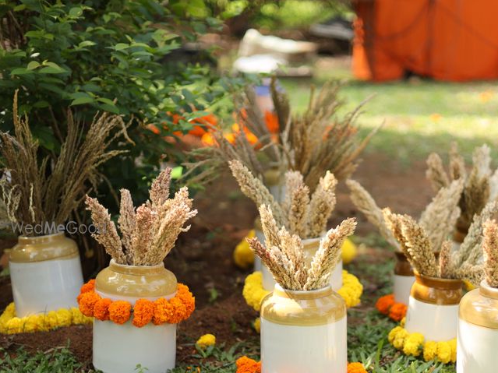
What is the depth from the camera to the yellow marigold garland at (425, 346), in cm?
307.0
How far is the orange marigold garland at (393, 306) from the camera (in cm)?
357.0
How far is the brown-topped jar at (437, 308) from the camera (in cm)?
308.0
